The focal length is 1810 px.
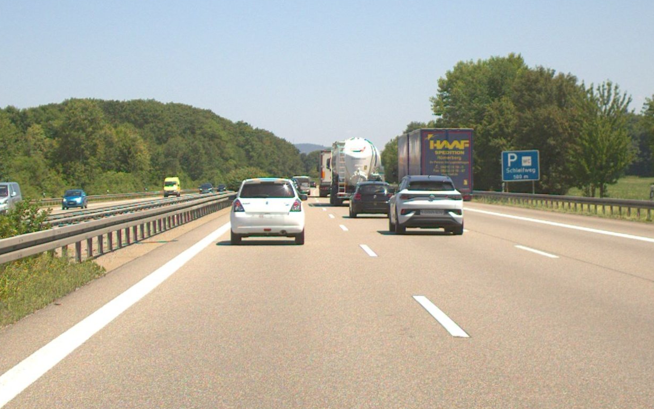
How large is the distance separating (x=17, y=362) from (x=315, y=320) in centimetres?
512

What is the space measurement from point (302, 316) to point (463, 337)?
3027 mm

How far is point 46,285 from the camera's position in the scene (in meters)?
21.3

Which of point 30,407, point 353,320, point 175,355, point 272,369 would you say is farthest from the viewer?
point 353,320

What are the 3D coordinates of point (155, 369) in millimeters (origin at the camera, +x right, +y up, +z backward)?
(-1370, -1307, -14468)

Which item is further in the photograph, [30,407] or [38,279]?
[38,279]

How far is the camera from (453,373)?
1420cm

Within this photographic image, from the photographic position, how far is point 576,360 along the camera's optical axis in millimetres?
15371

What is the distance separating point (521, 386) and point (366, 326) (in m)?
5.37

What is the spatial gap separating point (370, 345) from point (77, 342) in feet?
8.94

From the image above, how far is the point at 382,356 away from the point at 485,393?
275cm

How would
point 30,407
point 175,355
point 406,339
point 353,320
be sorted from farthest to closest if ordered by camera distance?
point 353,320, point 406,339, point 175,355, point 30,407

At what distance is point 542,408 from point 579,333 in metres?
5.92

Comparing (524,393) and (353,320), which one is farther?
(353,320)

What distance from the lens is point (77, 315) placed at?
19.9 meters

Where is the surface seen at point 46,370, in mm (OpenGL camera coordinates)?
(-2209, -1294, -14255)

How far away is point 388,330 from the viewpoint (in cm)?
1814

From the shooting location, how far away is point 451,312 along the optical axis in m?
20.3

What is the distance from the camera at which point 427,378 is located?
545 inches

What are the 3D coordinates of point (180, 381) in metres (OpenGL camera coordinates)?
(-1.10, -1.32, -13.55)

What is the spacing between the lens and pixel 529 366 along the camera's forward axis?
14.8 metres

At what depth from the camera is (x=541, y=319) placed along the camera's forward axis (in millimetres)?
19749

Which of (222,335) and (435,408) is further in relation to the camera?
(222,335)
